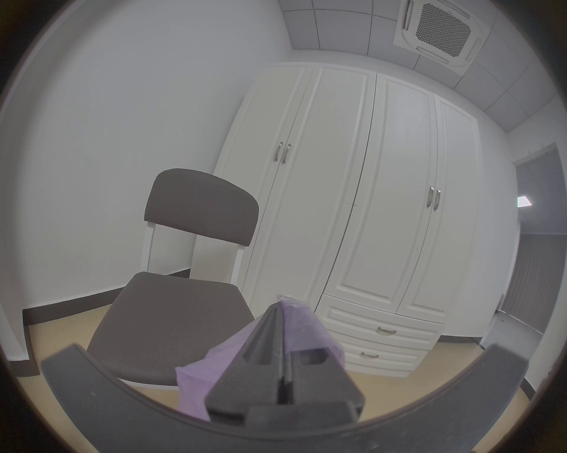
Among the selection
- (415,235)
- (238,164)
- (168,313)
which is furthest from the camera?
(238,164)

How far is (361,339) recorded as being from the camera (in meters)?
0.63

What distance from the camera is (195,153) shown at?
2.897ft

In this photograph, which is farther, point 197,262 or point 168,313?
point 197,262

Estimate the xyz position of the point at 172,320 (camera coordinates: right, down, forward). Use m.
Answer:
(-0.253, 0.214, 0.268)

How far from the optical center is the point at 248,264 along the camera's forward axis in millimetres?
782

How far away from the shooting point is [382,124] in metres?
0.60

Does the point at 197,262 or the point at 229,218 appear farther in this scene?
the point at 197,262

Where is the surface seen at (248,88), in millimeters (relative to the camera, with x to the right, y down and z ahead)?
(-304, -1223, 1035)

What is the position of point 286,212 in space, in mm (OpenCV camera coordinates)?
(16, -72, 731)

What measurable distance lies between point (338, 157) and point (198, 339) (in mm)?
830

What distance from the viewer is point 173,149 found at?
28.32 inches

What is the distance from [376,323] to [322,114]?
3.646ft

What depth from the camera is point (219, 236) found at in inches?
20.09

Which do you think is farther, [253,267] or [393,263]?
[253,267]

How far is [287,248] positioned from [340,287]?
31.5 cm

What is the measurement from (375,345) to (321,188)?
868 millimetres

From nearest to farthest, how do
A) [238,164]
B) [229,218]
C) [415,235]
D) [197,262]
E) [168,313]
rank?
1. [168,313]
2. [229,218]
3. [415,235]
4. [238,164]
5. [197,262]

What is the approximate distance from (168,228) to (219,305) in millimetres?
769

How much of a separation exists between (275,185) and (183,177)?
1.416 feet

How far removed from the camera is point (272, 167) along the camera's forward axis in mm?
750

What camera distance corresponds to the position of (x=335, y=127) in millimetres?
667

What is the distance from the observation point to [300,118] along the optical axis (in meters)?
0.71
